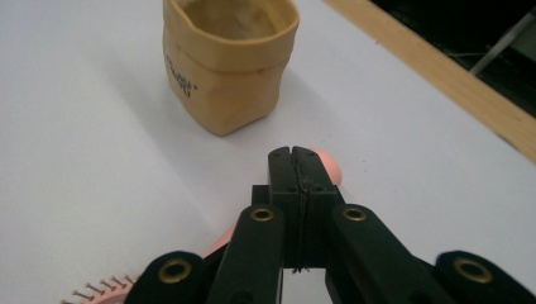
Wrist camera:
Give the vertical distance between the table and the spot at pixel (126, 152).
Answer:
It's 0.0in up.
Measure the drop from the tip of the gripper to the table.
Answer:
I'd estimate 2.5in.
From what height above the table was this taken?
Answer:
The camera is at 6.2in.
